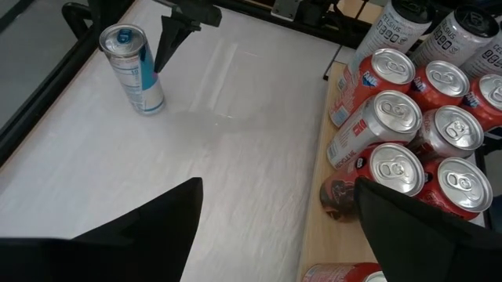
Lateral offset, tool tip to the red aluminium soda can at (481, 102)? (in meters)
0.261 to the right
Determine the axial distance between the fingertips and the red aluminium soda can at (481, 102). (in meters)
0.202
